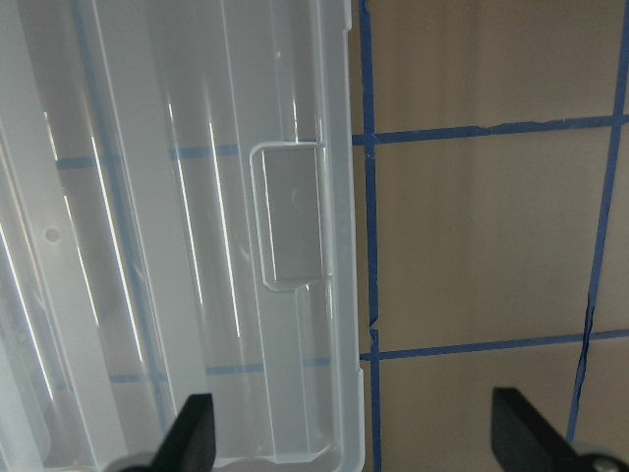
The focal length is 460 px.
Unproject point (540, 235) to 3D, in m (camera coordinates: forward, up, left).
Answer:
(0.470, 0.001, -0.230)

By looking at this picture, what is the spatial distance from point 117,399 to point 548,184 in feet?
1.647

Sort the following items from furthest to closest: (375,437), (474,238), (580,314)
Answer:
(375,437), (580,314), (474,238)

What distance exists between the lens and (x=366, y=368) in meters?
0.513

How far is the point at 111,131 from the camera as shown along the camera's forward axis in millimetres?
414

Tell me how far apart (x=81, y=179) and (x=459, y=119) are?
14.08 inches

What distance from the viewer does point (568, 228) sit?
0.469 m

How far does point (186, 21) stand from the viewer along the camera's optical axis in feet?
1.271

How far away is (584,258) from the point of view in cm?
48.1

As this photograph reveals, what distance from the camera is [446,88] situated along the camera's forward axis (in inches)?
16.39

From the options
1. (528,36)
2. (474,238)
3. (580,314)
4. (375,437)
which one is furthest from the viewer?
(375,437)

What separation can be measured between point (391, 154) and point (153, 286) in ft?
0.893

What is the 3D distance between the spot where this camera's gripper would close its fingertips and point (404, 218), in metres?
0.315

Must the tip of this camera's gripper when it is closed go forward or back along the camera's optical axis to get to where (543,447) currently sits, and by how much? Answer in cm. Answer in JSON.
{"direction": "back", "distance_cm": 4.9}

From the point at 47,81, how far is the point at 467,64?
14.62 inches

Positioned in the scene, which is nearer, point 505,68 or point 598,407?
point 505,68

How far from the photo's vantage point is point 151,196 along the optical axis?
17.14 inches

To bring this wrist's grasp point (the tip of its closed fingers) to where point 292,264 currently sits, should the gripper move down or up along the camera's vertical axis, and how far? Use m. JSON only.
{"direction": "up", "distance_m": 0.029}

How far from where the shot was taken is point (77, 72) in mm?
397

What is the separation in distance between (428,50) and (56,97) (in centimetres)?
33.1

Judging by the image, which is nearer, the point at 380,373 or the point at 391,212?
the point at 391,212

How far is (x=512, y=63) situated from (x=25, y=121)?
0.436 m

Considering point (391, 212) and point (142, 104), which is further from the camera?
point (391, 212)

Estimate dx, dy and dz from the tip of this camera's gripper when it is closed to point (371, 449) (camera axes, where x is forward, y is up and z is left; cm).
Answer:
(39.2, -20.1, -5.5)

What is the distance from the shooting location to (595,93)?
0.425m

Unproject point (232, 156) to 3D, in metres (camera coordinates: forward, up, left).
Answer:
(0.428, 0.074, 0.079)

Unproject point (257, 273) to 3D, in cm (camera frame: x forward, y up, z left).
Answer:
(46.7, -3.9, 6.0)
